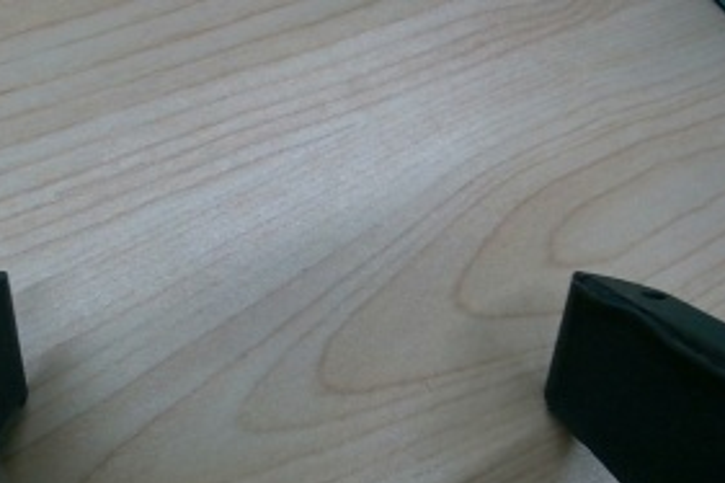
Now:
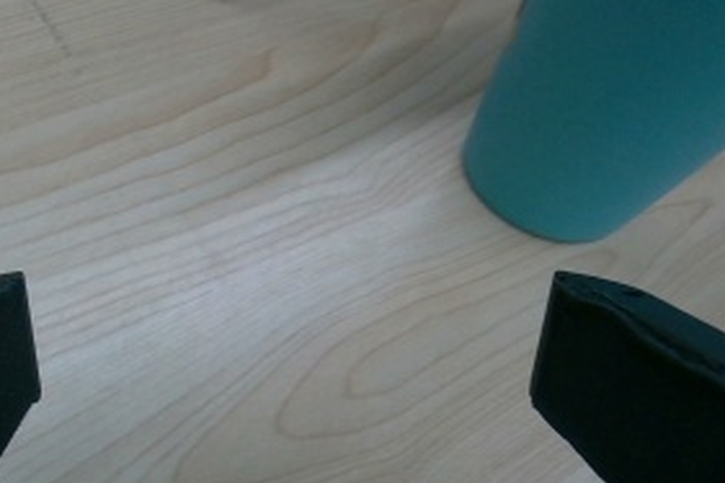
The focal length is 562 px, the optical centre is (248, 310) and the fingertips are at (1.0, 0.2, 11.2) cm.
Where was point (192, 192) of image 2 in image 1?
[319, 2]
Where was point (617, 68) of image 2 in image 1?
out of view
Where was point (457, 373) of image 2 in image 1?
[706, 237]
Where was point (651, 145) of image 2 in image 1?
out of view
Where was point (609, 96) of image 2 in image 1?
out of view
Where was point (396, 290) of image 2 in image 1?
[609, 126]
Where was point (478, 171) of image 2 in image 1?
out of view
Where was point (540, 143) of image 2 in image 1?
out of view
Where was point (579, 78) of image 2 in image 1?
out of view
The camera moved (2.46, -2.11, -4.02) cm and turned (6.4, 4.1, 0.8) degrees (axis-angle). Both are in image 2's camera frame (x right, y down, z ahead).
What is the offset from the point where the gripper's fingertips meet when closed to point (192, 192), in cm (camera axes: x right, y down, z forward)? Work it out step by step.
Same point in image 1: (319, 2)
Lens distortion: small
With the camera's turn undone = (319, 2) rotated by (-6.4, -4.1, -0.8) degrees = (272, 80)
Shift in y = 80 − 192 = -112 px
Pixels from centre = 80 − 310 = -230 px
Depth = (focal length × move down − pixels from centre × move ahead) / shift = (562 × (-2.11) − (-230) × (-4.02)) / (-112) = (-1185.82 − 924.6) / (-112) = -2110.42 / (-112) = 18.8 cm
Right of the camera = (x − centre x) × depth / focal length = (192 − 248) × 18.8 / 562 = -1.9 cm
Down from the camera = (y − centre y) × depth / focal length = (192 − 310) × 18.8 / 562 = -3.9 cm
Offset = (right, down, depth) − fingertips = (-1.9, -3.9, 18.8) − (1.0, 0.2, 11.2) = (-2.9, -4.1, 7.6) cm
Between the fingers? no
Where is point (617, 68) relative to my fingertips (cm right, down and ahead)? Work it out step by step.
Same point in image 1: out of view, so can't triangulate
Depth ≈ 14.0 cm
Right of the camera = (x − centre x) × depth / focal length = (617 − 248) × 14.0 / 562 = 9.2 cm
Down from the camera = (y − centre y) × depth / focal length = (68 − 310) × 14.0 / 562 = -6.0 cm
Offset = (right, down, depth) − fingertips = (9.2, -6.0, 14.0) − (1.0, 0.2, 11.2) = (8.2, -6.2, 2.8) cm
Between the fingers? no
